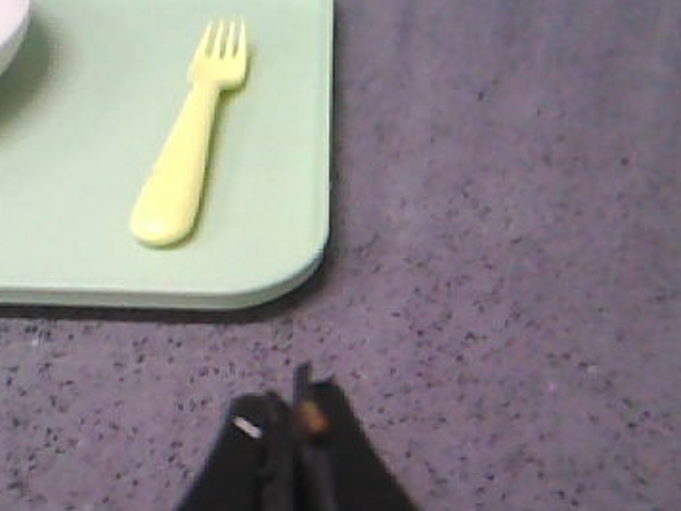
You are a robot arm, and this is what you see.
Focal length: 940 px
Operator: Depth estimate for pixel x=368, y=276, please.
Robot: About 31.7 cm.
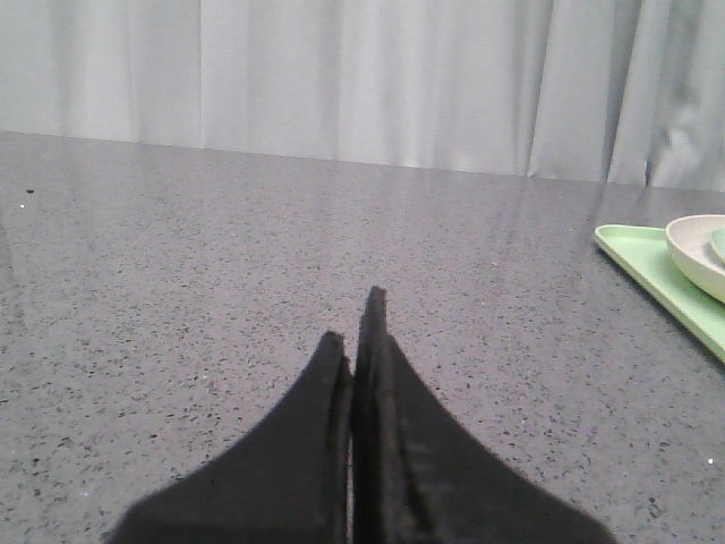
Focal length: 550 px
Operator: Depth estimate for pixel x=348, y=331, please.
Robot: About 32.5 cm.
